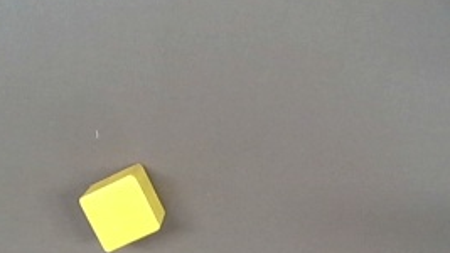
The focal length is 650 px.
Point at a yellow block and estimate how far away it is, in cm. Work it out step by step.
Pixel: (120, 204)
Opposite edges: (91, 223), (155, 193)
Size in the image = sqrt((155 - 91)^2 + (223 - 193)^2) = 71 px
Real size ≈ 5.6 cm
Depth = focal length * real size / size in the image = 650 * 5.6 / 71 = 51.3 cm
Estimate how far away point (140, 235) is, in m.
0.515
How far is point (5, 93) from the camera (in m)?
0.544
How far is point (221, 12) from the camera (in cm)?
52.1
